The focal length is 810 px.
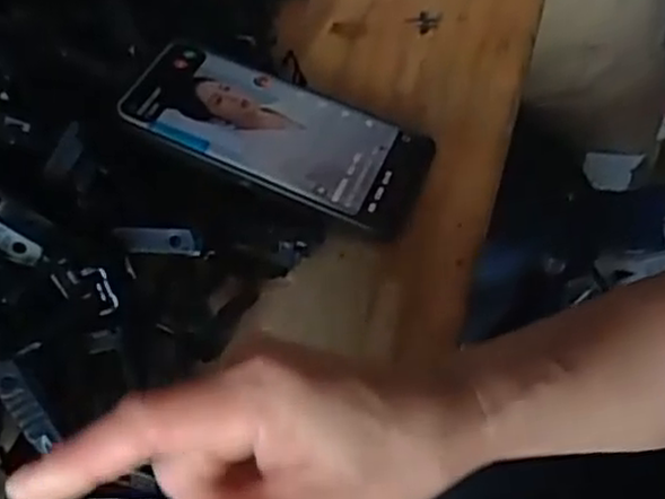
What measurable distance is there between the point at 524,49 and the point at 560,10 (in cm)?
16.9

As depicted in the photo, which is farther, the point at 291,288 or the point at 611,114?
the point at 611,114

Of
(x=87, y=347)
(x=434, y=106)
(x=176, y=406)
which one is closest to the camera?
(x=176, y=406)

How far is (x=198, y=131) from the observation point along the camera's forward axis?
0.421 meters

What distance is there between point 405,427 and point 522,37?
14.78 inches

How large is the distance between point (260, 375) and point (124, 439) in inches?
1.69

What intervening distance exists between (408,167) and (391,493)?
22.6 cm

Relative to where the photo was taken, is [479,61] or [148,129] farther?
[479,61]

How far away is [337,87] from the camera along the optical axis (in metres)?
0.501

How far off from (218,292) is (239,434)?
17.2 cm

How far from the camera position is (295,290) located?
392 millimetres

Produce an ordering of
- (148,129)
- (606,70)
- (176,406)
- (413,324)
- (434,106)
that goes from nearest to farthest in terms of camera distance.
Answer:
1. (176,406)
2. (413,324)
3. (148,129)
4. (434,106)
5. (606,70)

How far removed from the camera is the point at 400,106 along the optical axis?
1.625ft

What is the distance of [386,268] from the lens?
402mm

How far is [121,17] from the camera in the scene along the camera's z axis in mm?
464

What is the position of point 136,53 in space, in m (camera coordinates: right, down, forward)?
(-0.108, -0.107, 0.443)

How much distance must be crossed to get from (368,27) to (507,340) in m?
0.299

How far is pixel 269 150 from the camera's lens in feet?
1.387

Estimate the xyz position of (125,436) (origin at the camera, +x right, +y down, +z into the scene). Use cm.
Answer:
(-5.8, 5.3, 22.2)

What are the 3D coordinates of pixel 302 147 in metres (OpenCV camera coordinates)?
(-0.017, -0.053, 0.430)

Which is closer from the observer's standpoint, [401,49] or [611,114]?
[401,49]

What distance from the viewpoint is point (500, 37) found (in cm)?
54.9

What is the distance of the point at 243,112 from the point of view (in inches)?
17.23
